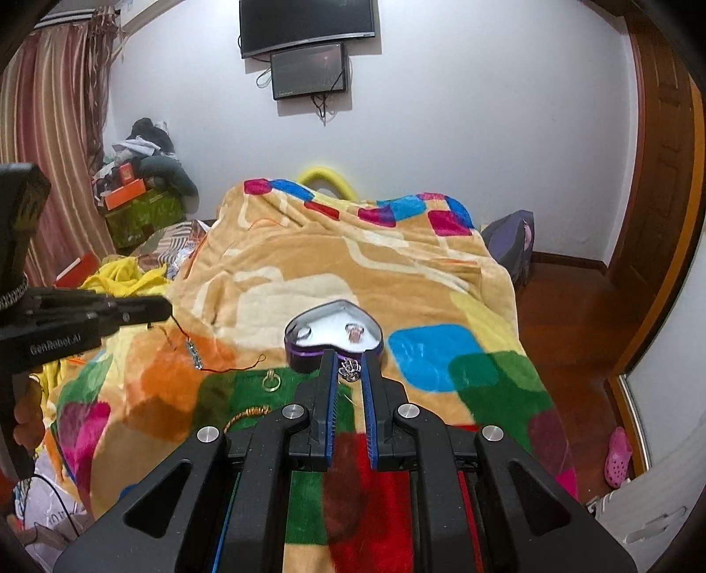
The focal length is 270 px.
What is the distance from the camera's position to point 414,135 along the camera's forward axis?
120.4 cm

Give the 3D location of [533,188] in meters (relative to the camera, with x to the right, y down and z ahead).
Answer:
(1.090, -0.594, 1.206)

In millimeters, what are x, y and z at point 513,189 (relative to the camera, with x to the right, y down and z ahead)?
(959, -577, 1246)

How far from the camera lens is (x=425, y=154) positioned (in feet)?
4.110

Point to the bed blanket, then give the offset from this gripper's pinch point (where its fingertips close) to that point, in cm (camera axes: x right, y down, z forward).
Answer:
(353,273), offset (1.3, -6.3, 27.4)

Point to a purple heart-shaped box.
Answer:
(333, 335)

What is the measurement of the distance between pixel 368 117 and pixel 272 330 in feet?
4.245

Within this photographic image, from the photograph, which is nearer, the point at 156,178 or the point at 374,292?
the point at 374,292

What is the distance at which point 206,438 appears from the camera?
61 mm

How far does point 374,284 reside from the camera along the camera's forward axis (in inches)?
15.42

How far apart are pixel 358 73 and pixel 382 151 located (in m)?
0.454

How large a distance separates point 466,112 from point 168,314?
1493mm

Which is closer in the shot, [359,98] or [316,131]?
[359,98]

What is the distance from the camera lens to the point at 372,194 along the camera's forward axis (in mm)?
1442

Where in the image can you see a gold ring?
(270, 379)

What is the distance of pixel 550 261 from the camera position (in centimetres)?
143.6

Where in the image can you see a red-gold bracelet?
(247, 414)

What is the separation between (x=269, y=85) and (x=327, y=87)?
0.354m

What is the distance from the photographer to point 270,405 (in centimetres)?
22.9

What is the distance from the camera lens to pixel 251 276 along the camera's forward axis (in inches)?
16.45

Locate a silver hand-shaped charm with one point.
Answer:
(350, 369)

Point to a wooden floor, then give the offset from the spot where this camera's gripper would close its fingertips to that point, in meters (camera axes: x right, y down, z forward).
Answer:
(569,318), offset (1.179, 0.101, 0.928)

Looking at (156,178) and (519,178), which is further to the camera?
(156,178)
